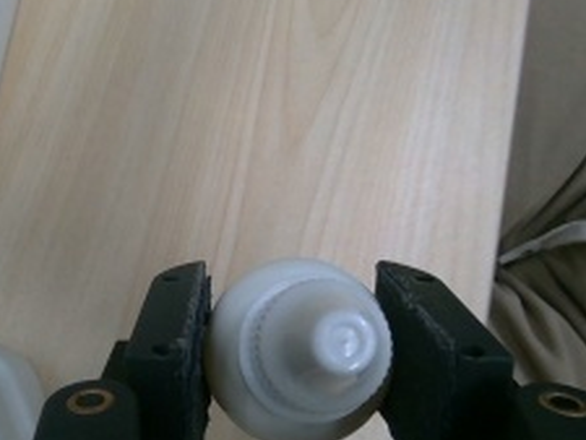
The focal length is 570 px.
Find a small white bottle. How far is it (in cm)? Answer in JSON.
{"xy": [298, 337], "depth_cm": 8.0}
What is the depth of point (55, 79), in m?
0.175
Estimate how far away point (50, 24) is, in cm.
17.9
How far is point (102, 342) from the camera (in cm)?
16.0
